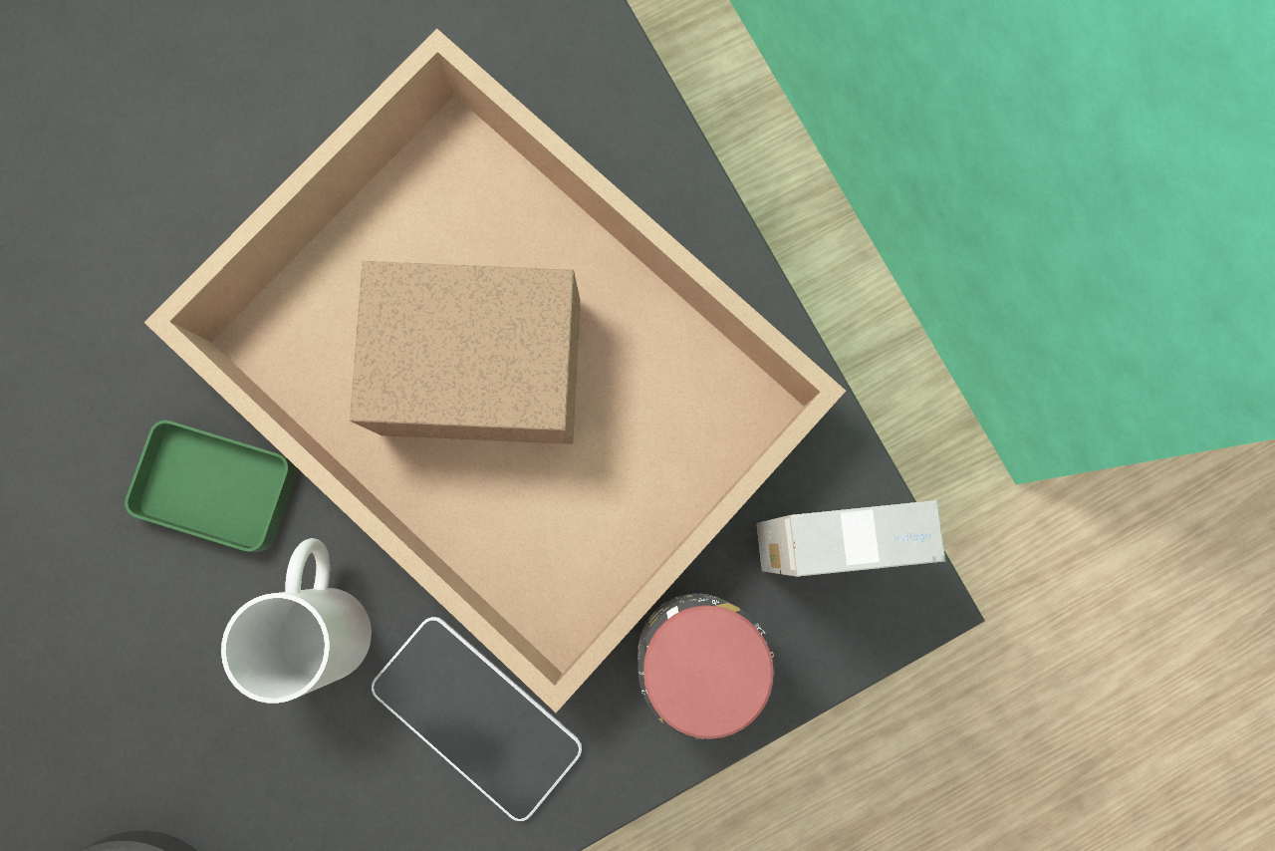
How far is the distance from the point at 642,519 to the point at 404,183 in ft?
1.07

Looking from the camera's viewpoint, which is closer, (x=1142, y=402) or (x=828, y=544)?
(x=828, y=544)

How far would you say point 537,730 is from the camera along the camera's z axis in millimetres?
755

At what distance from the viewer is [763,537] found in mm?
748

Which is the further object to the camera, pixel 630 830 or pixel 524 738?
pixel 630 830

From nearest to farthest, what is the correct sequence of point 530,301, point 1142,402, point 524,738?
point 530,301 → point 524,738 → point 1142,402

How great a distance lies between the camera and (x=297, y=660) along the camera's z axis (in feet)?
2.51

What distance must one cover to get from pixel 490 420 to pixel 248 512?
0.736 ft

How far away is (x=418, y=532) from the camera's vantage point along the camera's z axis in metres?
0.78

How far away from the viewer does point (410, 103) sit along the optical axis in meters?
0.77

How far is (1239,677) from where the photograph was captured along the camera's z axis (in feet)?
4.84

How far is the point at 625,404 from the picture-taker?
791 mm

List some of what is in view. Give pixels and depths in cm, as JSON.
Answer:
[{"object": "tray", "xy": [210, 486], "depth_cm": 78.2}, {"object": "jar", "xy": [704, 667], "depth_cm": 64.7}]

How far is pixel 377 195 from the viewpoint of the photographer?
0.81 metres

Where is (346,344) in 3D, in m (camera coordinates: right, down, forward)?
(-0.227, -0.063, 0.796)

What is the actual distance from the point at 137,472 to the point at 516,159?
1.232 feet

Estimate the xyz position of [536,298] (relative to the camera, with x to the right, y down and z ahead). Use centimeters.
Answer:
(-7.0, -8.8, 70.9)

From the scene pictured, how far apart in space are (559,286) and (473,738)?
1.109ft
